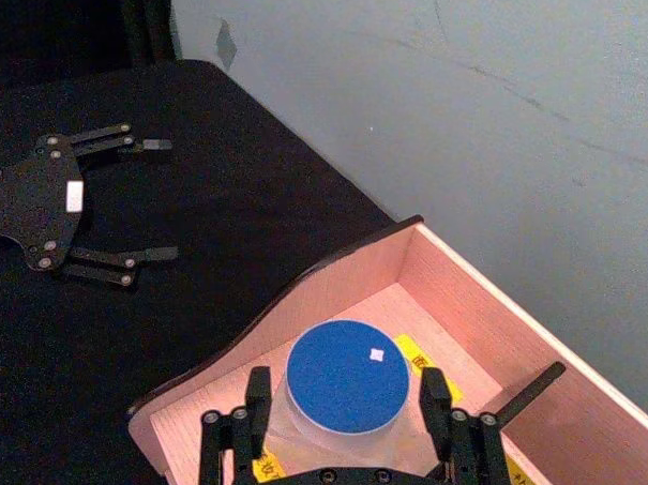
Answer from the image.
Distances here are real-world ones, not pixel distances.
Prompt: What is the Euclidean distance between the spot at 56,40 and the spot at 380,262?
Response: They're about 75.9 centimetres apart.

Prompt: Quick one: depth of the spot at 56,40?
Response: Estimated at 71.6 centimetres.

Prompt: What depth would a depth sensor at the camera report for the spot at 479,242?
Response: It's 37.9 centimetres away.

Prompt: How far does the camera sit from the spot at 418,291?
Response: Roughly 27.3 centimetres.

